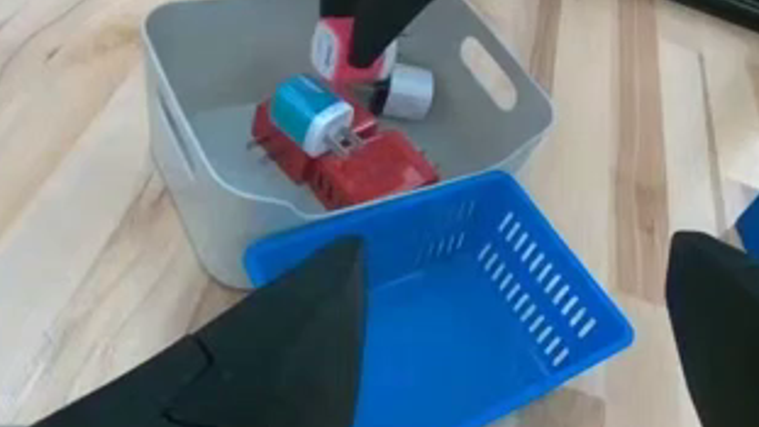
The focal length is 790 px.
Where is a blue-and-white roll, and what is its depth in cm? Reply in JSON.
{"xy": [311, 118], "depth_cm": 41.4}
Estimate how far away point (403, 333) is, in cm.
40.3
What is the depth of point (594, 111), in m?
0.594
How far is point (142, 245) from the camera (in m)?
0.397
